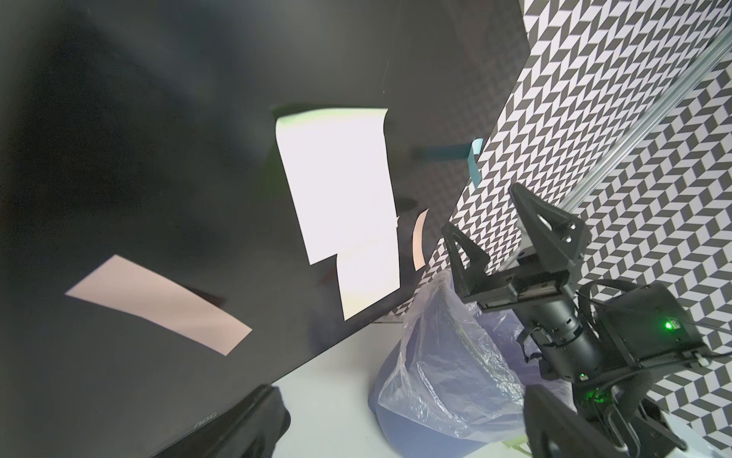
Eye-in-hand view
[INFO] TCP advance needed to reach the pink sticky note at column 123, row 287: 2.4 centimeters
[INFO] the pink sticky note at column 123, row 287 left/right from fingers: Left: 10.6 centimeters
